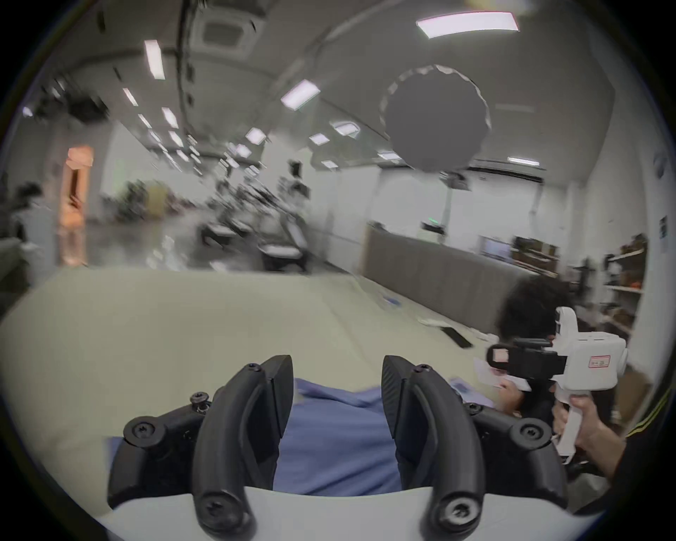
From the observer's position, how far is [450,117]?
94.4 cm

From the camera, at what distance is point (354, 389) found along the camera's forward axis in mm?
390

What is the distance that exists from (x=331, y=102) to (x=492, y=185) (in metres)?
6.486

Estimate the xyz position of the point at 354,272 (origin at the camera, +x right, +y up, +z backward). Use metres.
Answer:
(0.257, -0.016, -3.173)

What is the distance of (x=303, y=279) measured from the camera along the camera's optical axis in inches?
44.67

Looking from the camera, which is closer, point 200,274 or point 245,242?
point 200,274

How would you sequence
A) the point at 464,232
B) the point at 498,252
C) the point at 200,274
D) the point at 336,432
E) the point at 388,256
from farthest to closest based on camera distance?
1. the point at 464,232
2. the point at 498,252
3. the point at 388,256
4. the point at 200,274
5. the point at 336,432

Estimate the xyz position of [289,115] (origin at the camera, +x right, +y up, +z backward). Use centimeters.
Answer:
(-154.0, 498.2, -500.5)

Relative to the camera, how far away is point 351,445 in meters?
0.248

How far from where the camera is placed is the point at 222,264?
8.385ft

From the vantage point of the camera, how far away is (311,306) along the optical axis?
781mm

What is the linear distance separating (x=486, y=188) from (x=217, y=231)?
8070 millimetres

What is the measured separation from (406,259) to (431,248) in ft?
0.574

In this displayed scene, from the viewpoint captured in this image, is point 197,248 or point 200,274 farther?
point 197,248

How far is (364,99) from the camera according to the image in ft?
16.322

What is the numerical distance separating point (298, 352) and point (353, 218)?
2941mm

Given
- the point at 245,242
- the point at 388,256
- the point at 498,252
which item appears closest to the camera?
the point at 388,256

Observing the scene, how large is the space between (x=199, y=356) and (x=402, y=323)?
73.1cm

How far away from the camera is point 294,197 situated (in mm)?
2446

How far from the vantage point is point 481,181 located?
5.509 metres

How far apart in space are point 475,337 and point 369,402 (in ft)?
2.180

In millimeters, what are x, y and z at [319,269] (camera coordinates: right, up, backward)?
(-315, 30, -3359)

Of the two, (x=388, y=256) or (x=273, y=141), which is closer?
(x=388, y=256)
